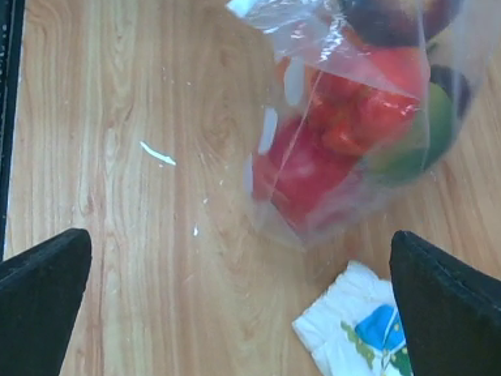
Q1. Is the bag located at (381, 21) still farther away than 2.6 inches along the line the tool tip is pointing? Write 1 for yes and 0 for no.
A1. 1

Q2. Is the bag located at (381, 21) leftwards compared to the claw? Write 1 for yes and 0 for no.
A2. 0

